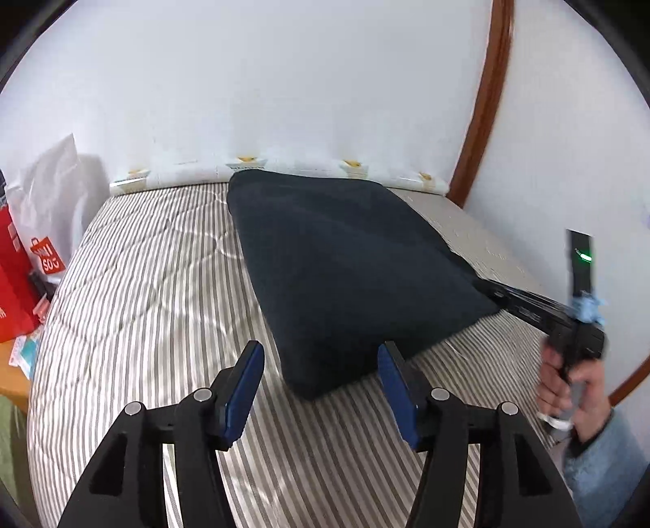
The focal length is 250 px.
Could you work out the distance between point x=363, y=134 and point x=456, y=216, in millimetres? 315 mm or so.
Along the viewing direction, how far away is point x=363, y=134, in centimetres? The camera is 52.4 cm from point x=363, y=134.
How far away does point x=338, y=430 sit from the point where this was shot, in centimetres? 17.0 cm or so.
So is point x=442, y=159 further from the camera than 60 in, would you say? No.
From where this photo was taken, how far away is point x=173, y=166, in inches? 17.0 in or so.
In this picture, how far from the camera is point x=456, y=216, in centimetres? It's about 56.6 cm away.
